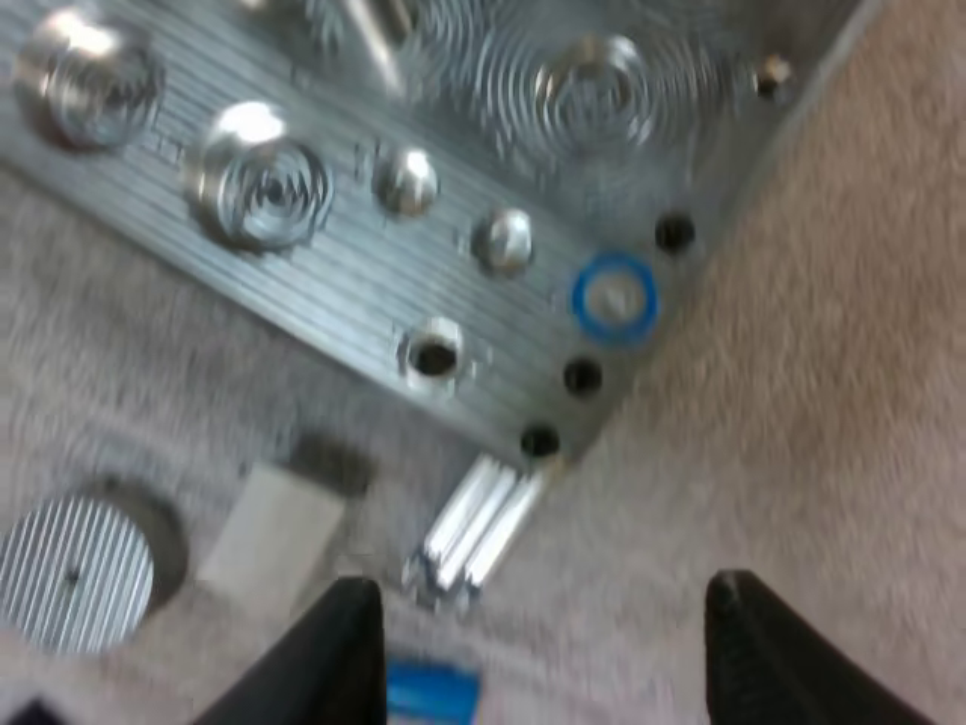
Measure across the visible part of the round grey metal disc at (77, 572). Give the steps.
True size ~ 4.9 cm
Opposite edges: (77, 496), (77, 653)
Size in the image = 653 - 496 = 157 px
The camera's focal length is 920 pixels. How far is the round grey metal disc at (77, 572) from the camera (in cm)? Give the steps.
Distance from the camera = focal length * true size / size in the image = 920 * 4.9 / 157 = 28.7 cm
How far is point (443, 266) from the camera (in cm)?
24.6
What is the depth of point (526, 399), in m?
0.247
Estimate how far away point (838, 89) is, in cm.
29.6
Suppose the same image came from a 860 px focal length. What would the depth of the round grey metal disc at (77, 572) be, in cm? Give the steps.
Distance from the camera = focal length * true size / size in the image = 860 * 4.9 / 157 = 26.8 cm
